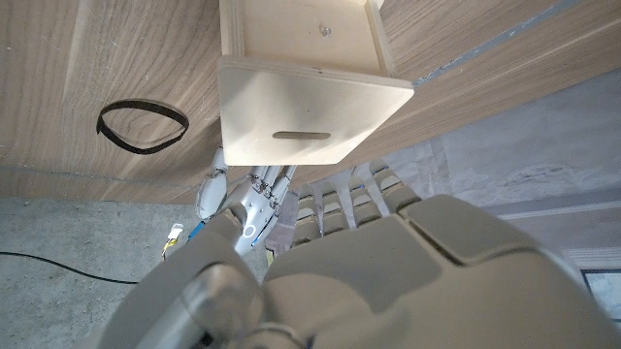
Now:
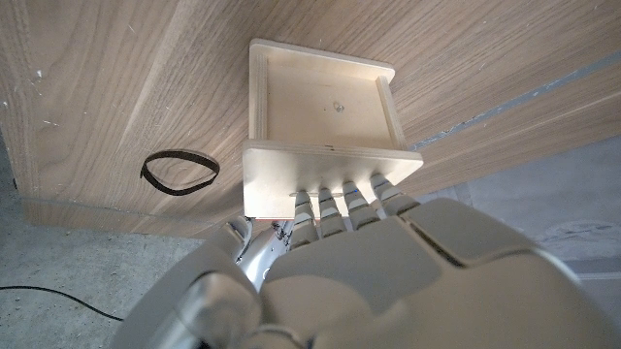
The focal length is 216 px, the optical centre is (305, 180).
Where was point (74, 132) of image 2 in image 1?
[0, 75]
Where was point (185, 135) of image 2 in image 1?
[143, 80]
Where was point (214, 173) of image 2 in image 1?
[183, 127]
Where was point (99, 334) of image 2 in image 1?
[81, 301]
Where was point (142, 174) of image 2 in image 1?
[99, 130]
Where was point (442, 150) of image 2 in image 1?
[420, 99]
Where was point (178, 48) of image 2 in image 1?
out of view
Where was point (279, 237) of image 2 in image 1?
[259, 190]
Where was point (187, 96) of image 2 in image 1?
[137, 28]
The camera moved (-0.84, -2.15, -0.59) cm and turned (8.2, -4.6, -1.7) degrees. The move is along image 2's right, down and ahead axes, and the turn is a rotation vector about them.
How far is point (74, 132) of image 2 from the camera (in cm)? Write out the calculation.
Same point in image 1: (0, 75)
Lens distortion: small, but non-square pixels can throw off triangulation
Estimated depth ≈ 29.6 cm
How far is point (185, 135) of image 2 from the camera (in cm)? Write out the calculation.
Same point in image 1: (143, 80)
Lens distortion: small, but non-square pixels can throw off triangulation
Estimated depth ≈ 31.4 cm
